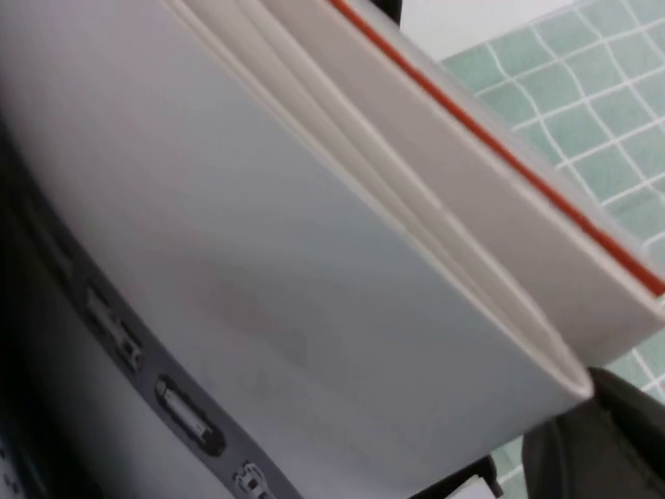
The surface at (619, 177) and the surface at (616, 157) are 2 centimetres apart.
Of the surface at (487, 54) and the surface at (641, 441), the one sitting further away is the surface at (487, 54).
The distance from the camera to the surface at (616, 157) is 49 centimetres.
Relative to the camera, the surface at (505, 100) sits at a depth of 49 centimetres.
By my estimate, the surface at (619, 177) is 48 centimetres from the camera.
In camera coordinates, the surface at (591, 38) has a depth of 53 centimetres.
The real-world distance between the surface at (568, 113) and the surface at (487, 54) is approximately 8 centimetres.
The depth of the surface at (568, 113) is 50 centimetres.
